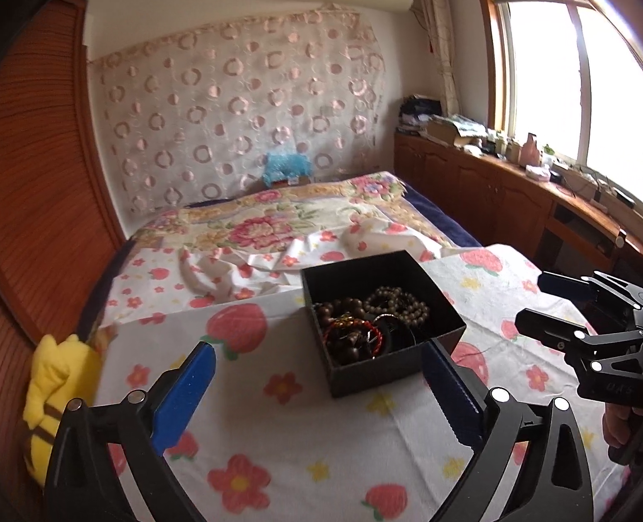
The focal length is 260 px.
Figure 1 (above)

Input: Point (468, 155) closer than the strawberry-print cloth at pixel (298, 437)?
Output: nope
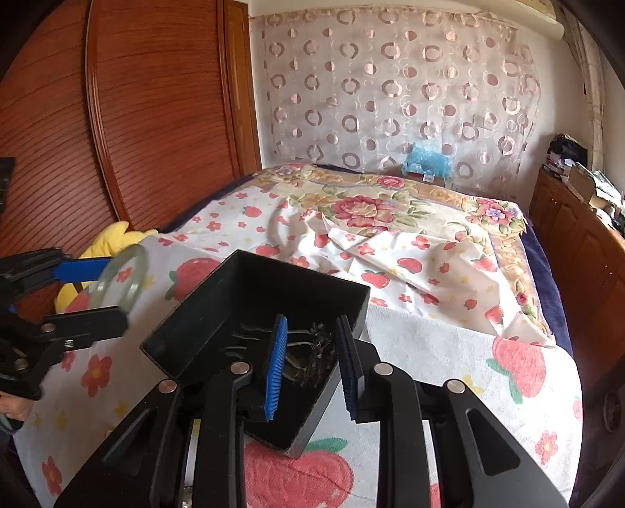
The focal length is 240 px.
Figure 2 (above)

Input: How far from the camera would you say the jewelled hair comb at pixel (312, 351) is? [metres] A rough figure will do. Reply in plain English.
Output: The camera is separated from the jewelled hair comb at pixel (312, 351) by 0.18 m.
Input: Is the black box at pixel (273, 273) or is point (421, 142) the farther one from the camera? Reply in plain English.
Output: Of the black box at pixel (273, 273) and point (421, 142), the more distant from the viewpoint is point (421, 142).
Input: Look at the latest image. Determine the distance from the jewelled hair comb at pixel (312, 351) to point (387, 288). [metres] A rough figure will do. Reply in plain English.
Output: The vector from the jewelled hair comb at pixel (312, 351) to point (387, 288) has a length of 0.46 m.
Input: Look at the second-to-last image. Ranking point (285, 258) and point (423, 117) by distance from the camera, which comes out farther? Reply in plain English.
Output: When point (285, 258) and point (423, 117) are compared by camera distance, the farther is point (423, 117).
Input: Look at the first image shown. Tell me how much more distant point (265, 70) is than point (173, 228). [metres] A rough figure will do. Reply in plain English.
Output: Measured from the camera, point (265, 70) sits behind point (173, 228) by 0.40 m.
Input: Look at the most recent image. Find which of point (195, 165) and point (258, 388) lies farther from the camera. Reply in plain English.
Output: Comparing point (258, 388) and point (195, 165), the more distant object is point (195, 165).
